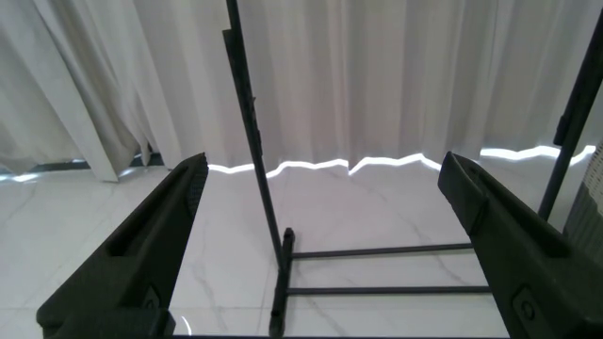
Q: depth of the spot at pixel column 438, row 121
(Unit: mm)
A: 1383 mm or so.
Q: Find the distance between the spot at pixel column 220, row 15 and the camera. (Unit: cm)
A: Depth: 124.9 cm.
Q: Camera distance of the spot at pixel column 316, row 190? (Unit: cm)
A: 138.8 cm from the camera.
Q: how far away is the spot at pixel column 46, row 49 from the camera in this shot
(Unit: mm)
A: About 1295 mm.
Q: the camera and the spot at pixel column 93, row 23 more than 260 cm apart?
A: No
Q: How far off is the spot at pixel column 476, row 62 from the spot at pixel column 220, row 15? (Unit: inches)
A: They're about 42.0 in apart.
